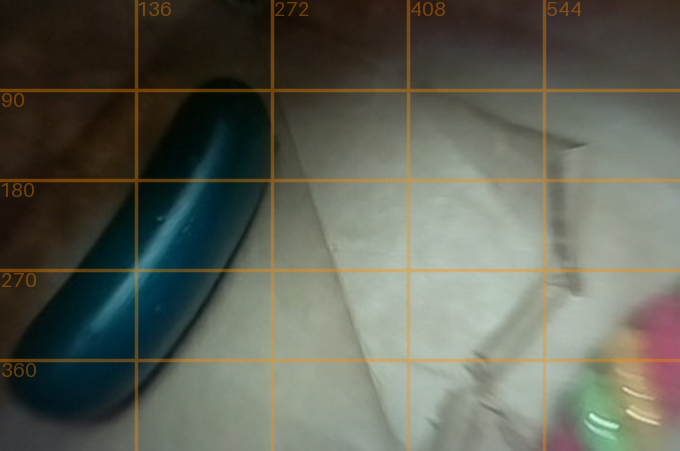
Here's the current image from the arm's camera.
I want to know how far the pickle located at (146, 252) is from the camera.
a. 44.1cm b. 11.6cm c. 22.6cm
b. 11.6cm
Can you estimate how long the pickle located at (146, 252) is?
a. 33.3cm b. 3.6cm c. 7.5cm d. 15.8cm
c. 7.5cm
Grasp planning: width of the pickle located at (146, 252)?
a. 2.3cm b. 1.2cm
a. 2.3cm
